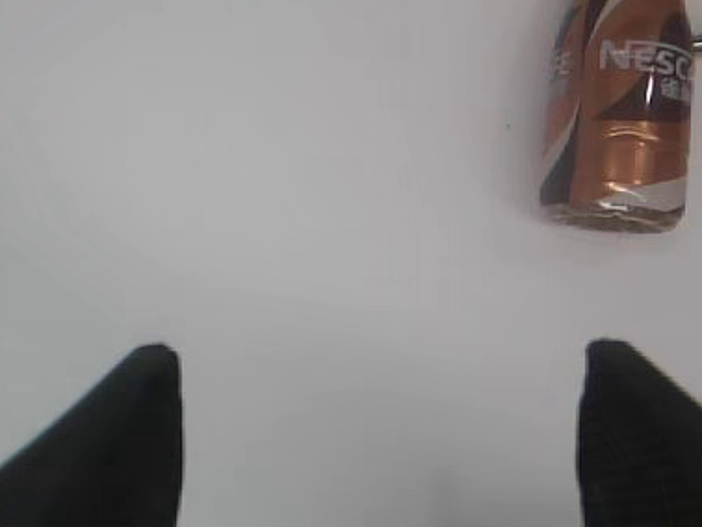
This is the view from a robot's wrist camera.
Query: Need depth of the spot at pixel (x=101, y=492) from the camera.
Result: 9.1 centimetres
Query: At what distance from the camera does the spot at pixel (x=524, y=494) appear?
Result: 39.4 centimetres
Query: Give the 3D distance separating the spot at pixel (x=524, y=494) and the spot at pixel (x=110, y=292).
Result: 19.5 centimetres
